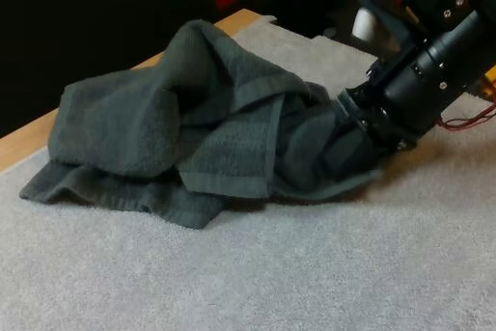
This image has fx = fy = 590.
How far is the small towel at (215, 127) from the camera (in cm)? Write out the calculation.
Physical size ≈ 33.0 cm
Edges: (62, 101), (378, 155)
Apparent size = sqrt((378 - 62)^2 + (155 - 101)^2) = 321 px
Distance from the camera = focal length * physical size / apparent size = 590 * 33.0 / 321 = 60.7 cm
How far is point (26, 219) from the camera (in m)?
0.539
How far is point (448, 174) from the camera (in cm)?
57.8
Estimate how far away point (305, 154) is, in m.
0.536
